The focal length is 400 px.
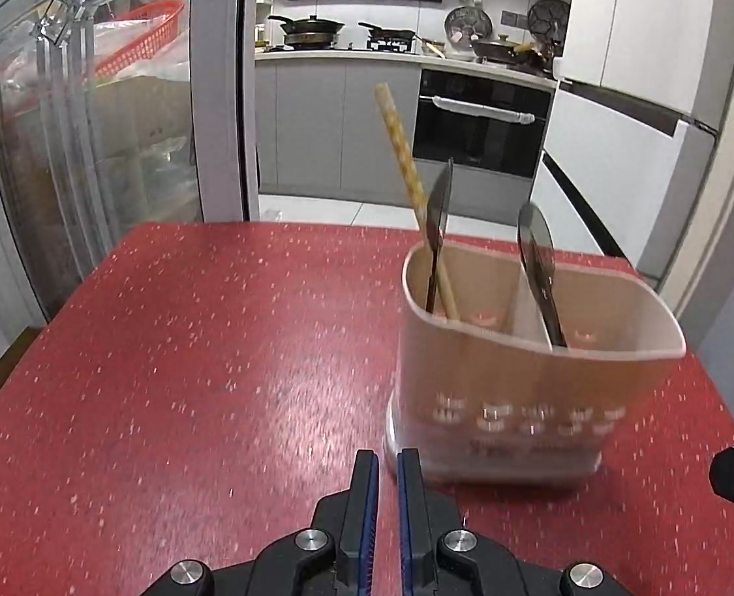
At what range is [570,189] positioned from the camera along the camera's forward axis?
94.2 centimetres

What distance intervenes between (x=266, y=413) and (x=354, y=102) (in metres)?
1.78

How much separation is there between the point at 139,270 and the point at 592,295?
479mm

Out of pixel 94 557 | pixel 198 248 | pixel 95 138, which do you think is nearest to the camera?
pixel 94 557

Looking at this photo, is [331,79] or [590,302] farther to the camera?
[331,79]

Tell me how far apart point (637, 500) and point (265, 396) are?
0.29 meters

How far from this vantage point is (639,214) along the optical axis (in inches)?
22.08

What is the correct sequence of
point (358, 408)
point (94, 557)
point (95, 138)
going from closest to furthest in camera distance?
point (94, 557) → point (358, 408) → point (95, 138)

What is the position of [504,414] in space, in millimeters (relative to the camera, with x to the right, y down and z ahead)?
(71, 59, 193)

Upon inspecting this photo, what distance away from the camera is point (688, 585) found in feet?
0.51

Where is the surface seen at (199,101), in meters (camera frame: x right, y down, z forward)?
(-0.223, -0.269, 0.460)

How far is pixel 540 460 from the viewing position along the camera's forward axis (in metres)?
0.22

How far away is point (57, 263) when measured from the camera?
735mm

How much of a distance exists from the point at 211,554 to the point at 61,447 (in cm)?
16.4

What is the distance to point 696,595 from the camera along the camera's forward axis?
0.480 ft

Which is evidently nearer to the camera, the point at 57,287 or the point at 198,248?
the point at 198,248

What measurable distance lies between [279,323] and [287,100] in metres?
1.77

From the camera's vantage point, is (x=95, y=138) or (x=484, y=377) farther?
(x=95, y=138)

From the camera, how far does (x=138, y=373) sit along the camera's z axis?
1.005 ft

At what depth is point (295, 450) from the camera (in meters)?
0.26

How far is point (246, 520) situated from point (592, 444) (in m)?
0.22

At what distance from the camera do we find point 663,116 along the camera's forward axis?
0.48 m

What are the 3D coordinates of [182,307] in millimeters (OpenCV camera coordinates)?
(-189, 5, 383)
